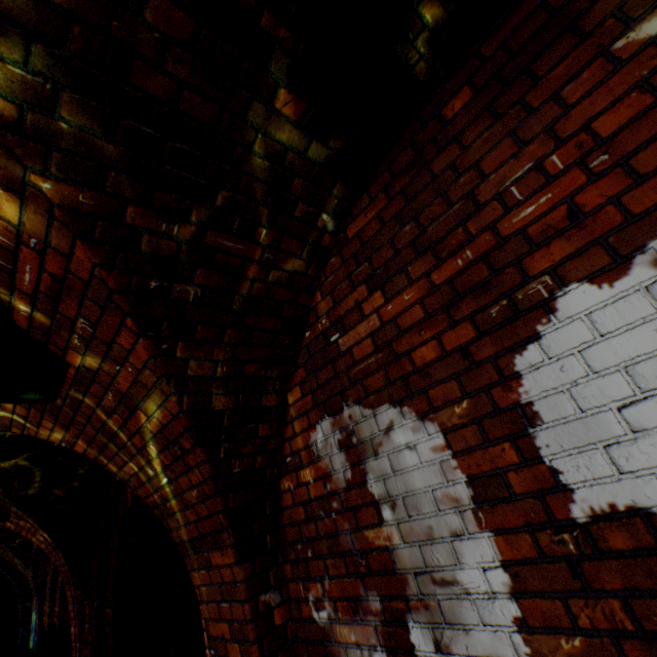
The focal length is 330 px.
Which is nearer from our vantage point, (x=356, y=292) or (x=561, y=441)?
(x=561, y=441)

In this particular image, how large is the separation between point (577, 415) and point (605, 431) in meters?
0.08

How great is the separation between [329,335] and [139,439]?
4.42 feet

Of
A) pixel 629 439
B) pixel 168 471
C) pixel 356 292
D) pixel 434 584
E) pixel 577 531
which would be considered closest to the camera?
pixel 629 439

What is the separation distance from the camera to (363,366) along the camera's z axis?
168 cm

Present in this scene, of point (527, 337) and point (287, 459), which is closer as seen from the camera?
point (527, 337)

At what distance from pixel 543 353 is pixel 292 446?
4.81 feet

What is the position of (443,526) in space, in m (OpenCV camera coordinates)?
(0.46, 0.78, 1.30)

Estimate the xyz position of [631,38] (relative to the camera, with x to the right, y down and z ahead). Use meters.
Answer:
(0.95, -0.91, 1.03)

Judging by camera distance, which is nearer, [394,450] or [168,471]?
[394,450]

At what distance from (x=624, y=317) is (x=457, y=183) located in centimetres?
80

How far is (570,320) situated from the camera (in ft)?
3.51

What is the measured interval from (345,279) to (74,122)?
4.16 ft

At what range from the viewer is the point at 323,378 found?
6.18 ft

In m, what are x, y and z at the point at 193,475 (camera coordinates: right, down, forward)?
(-0.77, 0.84, 1.87)

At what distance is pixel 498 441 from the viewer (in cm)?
119

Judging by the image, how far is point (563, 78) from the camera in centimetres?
116

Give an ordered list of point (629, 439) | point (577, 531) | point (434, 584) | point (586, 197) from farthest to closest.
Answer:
point (434, 584), point (586, 197), point (577, 531), point (629, 439)

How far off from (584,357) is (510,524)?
0.62 metres

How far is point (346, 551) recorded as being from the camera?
163 centimetres

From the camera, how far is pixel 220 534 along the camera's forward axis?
1.85 m

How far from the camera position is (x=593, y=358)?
1016mm

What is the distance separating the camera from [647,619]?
88 centimetres
